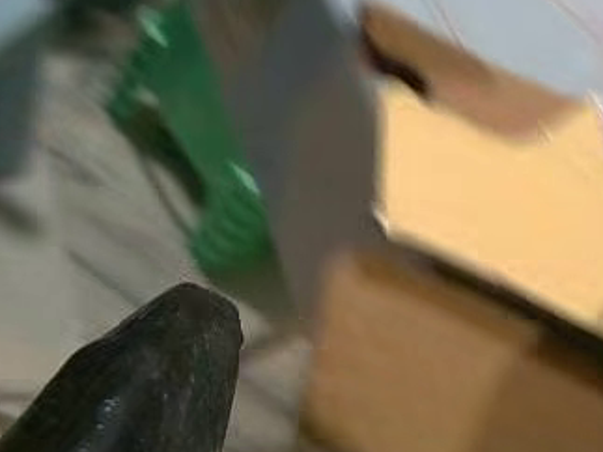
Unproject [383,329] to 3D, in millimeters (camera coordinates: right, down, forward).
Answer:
(11, 15, 106)

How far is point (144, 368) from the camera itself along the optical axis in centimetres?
7.5

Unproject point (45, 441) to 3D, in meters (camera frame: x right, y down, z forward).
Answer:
(-0.021, 0.018, 0.065)

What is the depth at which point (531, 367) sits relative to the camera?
4.26 inches

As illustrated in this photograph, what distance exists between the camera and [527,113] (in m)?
0.179

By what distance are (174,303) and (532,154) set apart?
98 millimetres

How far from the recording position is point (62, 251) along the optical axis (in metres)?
1.022

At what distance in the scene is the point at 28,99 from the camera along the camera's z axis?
96.8cm

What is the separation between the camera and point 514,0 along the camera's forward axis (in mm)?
291

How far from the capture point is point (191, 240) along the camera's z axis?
3.764ft

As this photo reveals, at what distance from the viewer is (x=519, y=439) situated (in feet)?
0.334

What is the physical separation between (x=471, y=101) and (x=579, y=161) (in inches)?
1.15

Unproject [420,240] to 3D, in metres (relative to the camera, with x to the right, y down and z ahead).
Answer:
(0.018, 0.002, 0.116)

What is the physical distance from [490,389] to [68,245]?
3.215 ft

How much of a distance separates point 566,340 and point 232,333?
5.2 cm

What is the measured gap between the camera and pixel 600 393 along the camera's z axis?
0.109m
